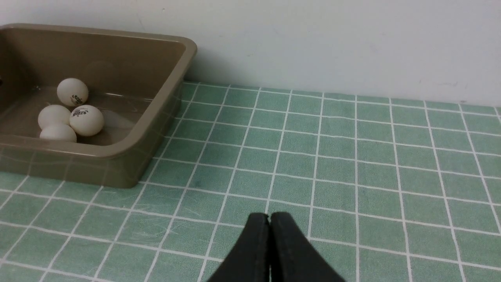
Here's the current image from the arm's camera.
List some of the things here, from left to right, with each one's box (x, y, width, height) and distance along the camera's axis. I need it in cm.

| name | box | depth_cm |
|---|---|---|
| brown plastic bin | [0, 24, 197, 164] | 51.2 |
| white ping pong ball | [38, 105, 32, 25] | 44.6 |
| white ping pong ball | [39, 123, 38, 20] | 43.5 |
| white ping pong ball | [57, 78, 31, 29] | 48.5 |
| white ping pong ball | [70, 105, 35, 31] | 44.8 |

